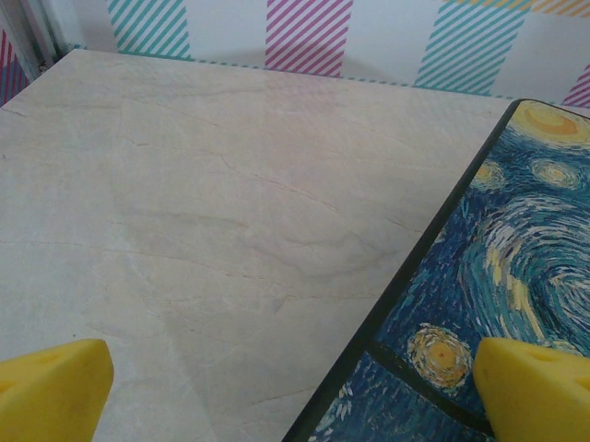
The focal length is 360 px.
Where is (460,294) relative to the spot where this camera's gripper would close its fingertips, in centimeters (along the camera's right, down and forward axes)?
(5.2, -1.3, 1.8)

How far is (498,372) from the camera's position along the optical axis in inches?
3.28

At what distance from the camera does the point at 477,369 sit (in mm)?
92

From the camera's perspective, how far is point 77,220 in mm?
228

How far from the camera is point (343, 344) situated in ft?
0.61

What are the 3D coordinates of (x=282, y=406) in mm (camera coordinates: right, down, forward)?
(-3, 84, 164)

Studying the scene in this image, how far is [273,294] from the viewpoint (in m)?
0.20

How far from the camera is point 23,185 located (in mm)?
246

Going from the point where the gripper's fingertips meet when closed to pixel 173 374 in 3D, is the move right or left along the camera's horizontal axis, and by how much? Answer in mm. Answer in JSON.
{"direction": "left", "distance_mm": 55}

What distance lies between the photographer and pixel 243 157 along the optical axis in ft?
0.94

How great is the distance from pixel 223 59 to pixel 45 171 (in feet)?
0.79

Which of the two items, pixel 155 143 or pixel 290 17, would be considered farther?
pixel 290 17

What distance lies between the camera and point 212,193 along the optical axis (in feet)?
0.83

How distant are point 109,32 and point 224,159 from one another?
0.26m

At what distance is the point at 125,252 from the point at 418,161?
0.23m

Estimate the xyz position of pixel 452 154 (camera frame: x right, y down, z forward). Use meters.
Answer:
(0.141, -0.059, 0.312)

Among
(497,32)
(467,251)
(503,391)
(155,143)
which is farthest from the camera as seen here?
(497,32)

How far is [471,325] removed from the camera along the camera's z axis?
104mm

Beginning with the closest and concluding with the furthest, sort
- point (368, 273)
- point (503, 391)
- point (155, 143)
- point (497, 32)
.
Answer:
point (503, 391), point (368, 273), point (155, 143), point (497, 32)

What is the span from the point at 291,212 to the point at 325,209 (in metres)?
0.02

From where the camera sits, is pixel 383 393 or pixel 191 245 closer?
pixel 383 393

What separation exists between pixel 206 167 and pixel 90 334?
0.14 meters

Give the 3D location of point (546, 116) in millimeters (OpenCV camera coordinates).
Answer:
(138, -57, 192)

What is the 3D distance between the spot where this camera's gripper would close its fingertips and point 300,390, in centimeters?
8.8

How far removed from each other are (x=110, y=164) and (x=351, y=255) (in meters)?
0.19

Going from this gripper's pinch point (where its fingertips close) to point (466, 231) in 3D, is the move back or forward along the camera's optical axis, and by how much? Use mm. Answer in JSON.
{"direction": "forward", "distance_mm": 37}

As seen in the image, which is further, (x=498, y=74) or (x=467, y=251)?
(x=498, y=74)
